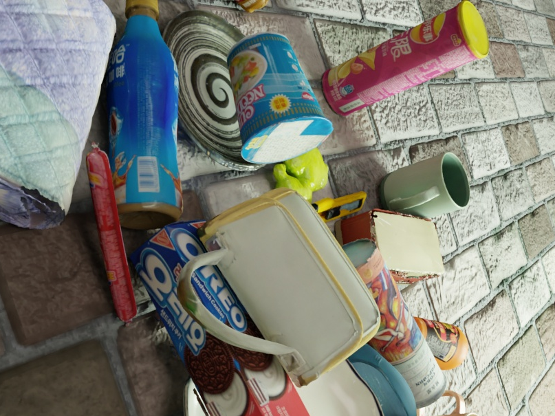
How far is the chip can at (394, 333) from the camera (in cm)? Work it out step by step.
Edges: (346, 244), (430, 404)
Actual size across the view ≈ 21.8 cm
Apparent size = √((430 − 346)² + (404 − 244)²) = 181 px
Focal length ≈ 630 px
Depth = focal length × actual size ÷ apparent size = 630 × 21.8 ÷ 181 = 75.9 cm
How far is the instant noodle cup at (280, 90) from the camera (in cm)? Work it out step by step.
Edges: (239, 41), (296, 156)
Actual size across the view ≈ 13.4 cm
Apparent size = √((296 − 239)² + (156 − 41)²) = 128 px
Depth = focal length × actual size ÷ apparent size = 630 × 13.4 ÷ 128 = 66.0 cm
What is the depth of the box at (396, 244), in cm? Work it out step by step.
Edges: (337, 240), (439, 240)
Actual size across the view ≈ 13.5 cm
Apparent size = 439 − 337 = 102 px
Depth = focal length × actual size ÷ apparent size = 630 × 13.5 ÷ 102 = 83.4 cm
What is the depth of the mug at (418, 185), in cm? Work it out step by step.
Edges: (381, 204), (467, 176)
Actual size across the view ≈ 12.8 cm
Apparent size = √((467 − 381)² + (204 − 176)²) = 90 px
Depth = focal length × actual size ÷ apparent size = 630 × 12.8 ÷ 90 = 89.6 cm
